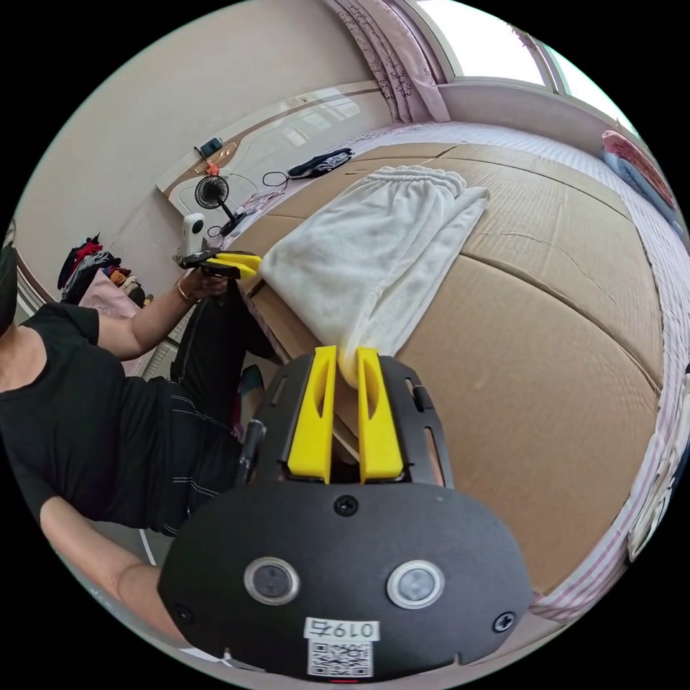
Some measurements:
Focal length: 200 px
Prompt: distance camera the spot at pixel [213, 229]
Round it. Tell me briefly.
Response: Approximately 204 cm.

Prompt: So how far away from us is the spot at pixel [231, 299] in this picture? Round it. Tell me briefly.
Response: Around 114 cm.

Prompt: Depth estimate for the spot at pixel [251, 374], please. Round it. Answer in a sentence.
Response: Its depth is about 132 cm.

